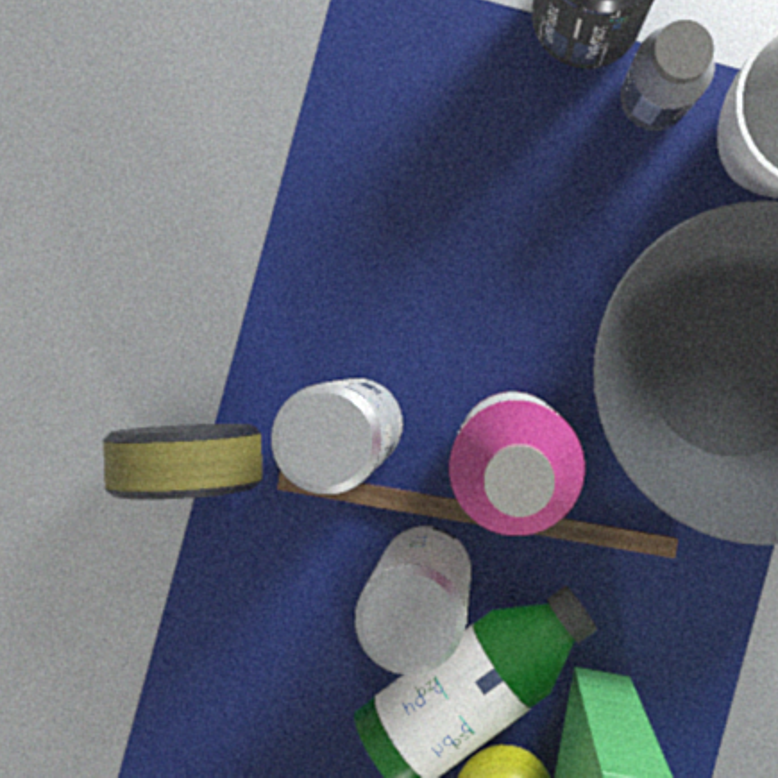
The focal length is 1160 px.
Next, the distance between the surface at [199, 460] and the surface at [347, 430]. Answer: Roughly 102 mm
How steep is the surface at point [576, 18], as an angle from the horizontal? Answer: Roughly 90°
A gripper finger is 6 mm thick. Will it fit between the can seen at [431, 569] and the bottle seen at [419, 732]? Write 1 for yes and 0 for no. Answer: 1
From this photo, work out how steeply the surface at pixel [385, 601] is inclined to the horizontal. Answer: Roughly 0°
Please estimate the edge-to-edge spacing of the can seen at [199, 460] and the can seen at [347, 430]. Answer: Roughly 24 mm
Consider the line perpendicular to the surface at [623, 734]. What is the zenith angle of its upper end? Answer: Roughly 90°
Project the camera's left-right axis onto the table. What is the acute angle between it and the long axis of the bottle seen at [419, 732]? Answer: Roughly 36°
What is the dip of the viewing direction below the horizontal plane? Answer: Roughly 85°
